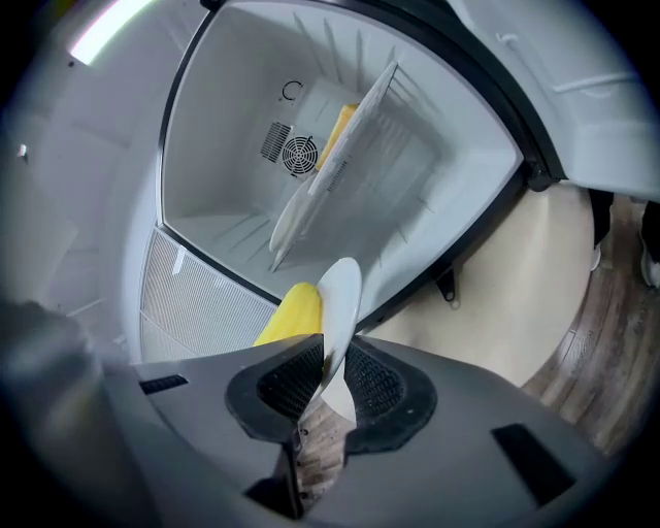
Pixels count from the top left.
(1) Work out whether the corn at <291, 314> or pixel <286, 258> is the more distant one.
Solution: pixel <286, 258>
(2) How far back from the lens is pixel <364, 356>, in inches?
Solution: 3.2
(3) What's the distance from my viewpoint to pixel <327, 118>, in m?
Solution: 0.248
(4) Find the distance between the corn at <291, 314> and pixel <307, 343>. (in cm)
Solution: 5.5
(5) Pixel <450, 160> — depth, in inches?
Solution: 8.0
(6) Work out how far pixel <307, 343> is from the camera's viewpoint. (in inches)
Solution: 3.6
